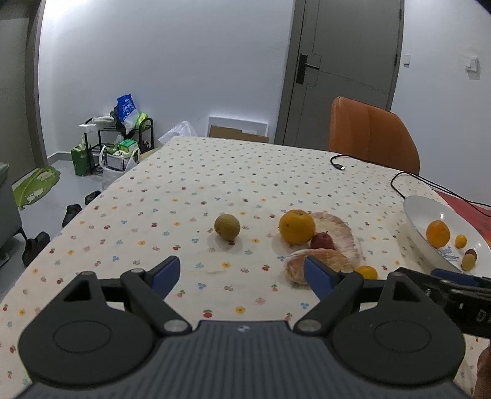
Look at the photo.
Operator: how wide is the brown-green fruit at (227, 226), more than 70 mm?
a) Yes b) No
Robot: b) No
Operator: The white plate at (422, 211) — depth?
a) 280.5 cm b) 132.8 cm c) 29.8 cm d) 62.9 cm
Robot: c) 29.8 cm
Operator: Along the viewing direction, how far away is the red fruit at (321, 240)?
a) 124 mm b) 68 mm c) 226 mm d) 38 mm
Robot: c) 226 mm
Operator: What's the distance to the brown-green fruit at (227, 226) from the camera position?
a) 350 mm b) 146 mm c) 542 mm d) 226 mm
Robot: d) 226 mm
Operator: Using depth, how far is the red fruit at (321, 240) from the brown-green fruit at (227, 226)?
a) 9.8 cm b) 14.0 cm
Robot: a) 9.8 cm
